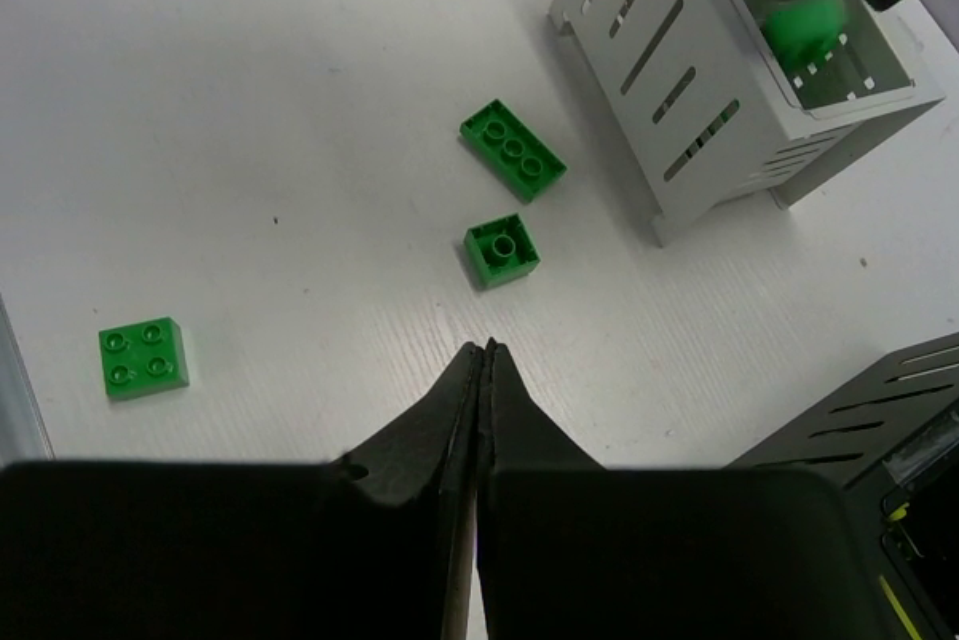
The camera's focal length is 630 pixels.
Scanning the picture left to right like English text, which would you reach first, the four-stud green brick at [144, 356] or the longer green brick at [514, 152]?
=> the four-stud green brick
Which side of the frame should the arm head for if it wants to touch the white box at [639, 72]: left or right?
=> right
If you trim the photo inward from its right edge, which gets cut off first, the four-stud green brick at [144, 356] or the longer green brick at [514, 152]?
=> the longer green brick
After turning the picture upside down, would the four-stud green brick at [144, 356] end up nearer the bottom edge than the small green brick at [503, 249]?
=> no
